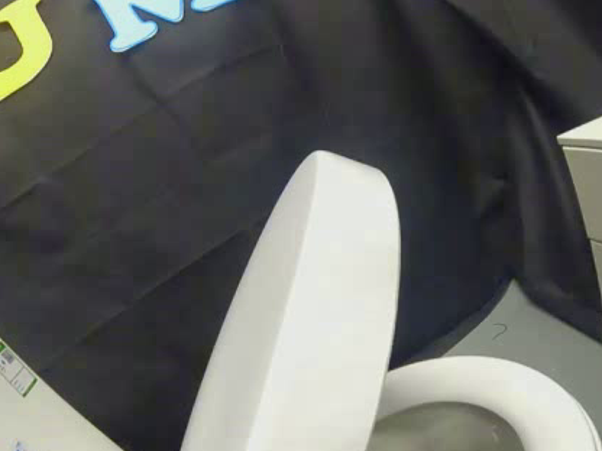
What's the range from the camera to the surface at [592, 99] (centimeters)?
Somewhere near 84.6 centimeters.
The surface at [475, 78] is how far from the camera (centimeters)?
About 106.7 centimeters.
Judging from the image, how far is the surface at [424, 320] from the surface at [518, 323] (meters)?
approx 0.250 meters
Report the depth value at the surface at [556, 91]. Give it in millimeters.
Roughly 901 millimeters.
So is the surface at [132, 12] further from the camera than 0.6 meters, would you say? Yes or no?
Yes.
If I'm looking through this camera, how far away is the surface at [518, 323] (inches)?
Around 43.0 inches.
